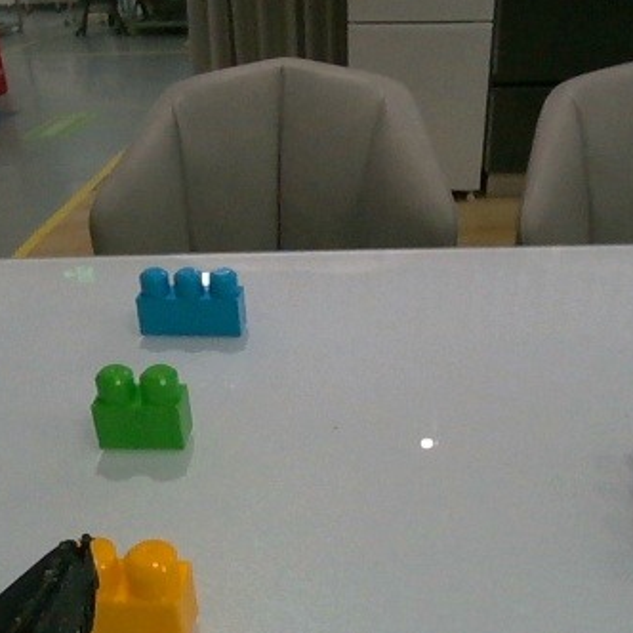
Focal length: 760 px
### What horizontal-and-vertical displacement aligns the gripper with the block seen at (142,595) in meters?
left by 0.094 meters; down by 0.217 meters

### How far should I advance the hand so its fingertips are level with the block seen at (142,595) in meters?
around 0.192 meters

